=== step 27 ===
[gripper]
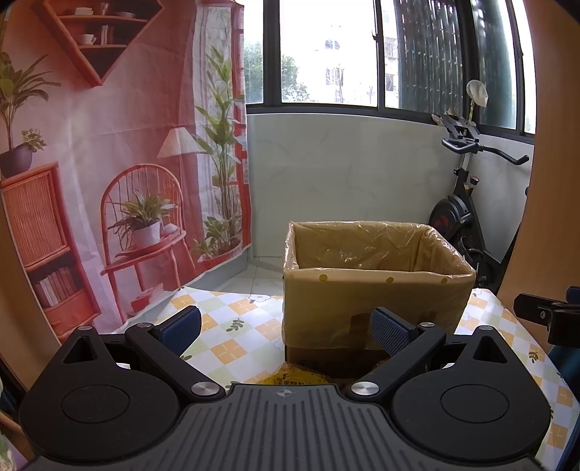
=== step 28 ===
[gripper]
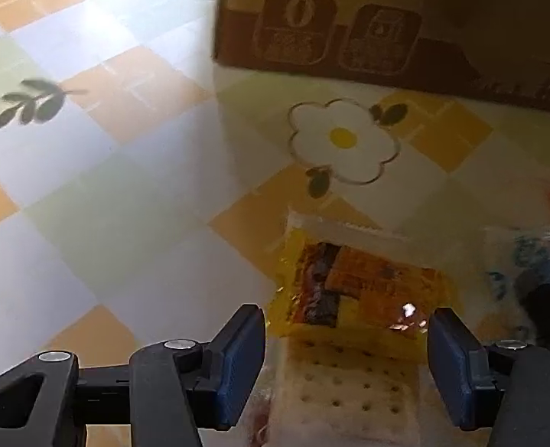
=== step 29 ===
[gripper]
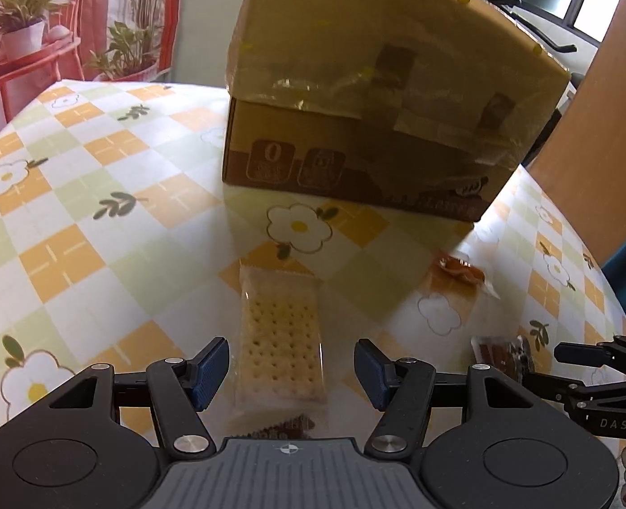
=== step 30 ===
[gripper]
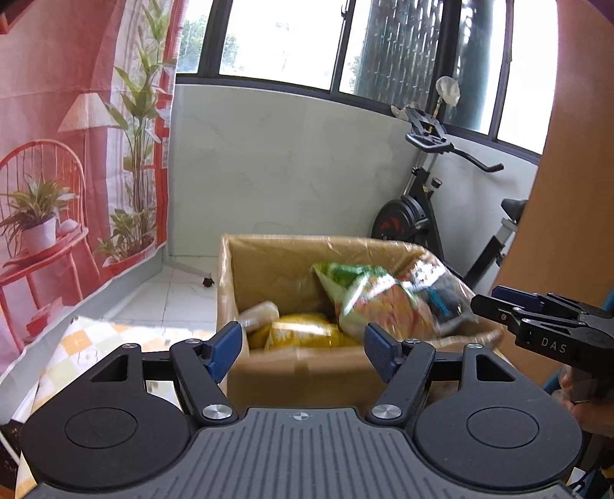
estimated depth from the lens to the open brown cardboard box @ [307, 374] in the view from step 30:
18.0 cm
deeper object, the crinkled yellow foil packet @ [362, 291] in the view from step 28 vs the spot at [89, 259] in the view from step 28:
the spot at [89, 259] in the view from step 28
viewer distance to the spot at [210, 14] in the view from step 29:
117.2 cm
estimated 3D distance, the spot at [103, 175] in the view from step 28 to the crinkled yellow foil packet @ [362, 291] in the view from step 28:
12.5 cm
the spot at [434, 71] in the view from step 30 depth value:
150.3 cm
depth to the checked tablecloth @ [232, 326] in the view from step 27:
56.5 cm
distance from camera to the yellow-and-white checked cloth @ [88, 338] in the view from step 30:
38.4 cm
